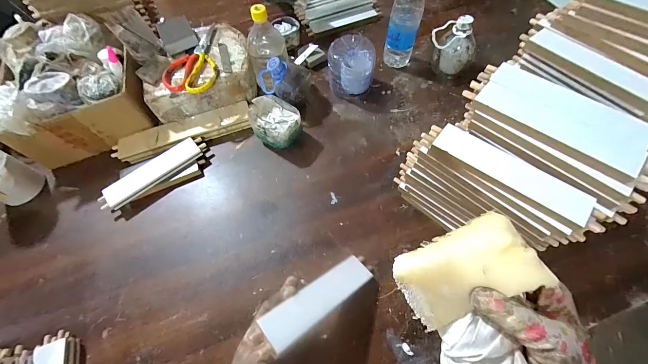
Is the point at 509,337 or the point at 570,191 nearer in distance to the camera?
the point at 509,337

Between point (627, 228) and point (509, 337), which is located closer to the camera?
point (509, 337)

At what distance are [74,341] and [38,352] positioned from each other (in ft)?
0.13

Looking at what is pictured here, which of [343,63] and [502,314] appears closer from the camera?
[502,314]

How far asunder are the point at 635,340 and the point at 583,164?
1221 millimetres

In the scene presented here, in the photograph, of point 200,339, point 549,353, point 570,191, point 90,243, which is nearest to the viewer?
point 549,353

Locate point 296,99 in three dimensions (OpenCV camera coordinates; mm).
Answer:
(-60, -182, 608)

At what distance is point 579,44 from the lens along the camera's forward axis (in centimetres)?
43.3

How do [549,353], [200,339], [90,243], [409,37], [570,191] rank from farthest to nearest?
1. [409,37]
2. [90,243]
3. [200,339]
4. [570,191]
5. [549,353]

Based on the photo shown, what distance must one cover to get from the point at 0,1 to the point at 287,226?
1.28 metres

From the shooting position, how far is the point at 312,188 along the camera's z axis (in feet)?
1.78

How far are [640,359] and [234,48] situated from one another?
169.0cm

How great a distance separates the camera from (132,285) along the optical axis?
1.579 feet

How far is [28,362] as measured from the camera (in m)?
0.40

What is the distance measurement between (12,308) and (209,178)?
0.38 m

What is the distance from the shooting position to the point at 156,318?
452 millimetres

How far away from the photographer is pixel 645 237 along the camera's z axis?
461mm

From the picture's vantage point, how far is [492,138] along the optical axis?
1.286 feet

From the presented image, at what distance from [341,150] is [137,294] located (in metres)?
0.45

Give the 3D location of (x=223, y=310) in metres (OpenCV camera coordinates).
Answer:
(-0.163, 0.208, 0.449)

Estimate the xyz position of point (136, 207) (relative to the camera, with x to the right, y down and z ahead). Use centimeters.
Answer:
(-37.0, 4.9, 54.6)

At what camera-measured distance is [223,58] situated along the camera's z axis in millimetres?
589

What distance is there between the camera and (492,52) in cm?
68.9
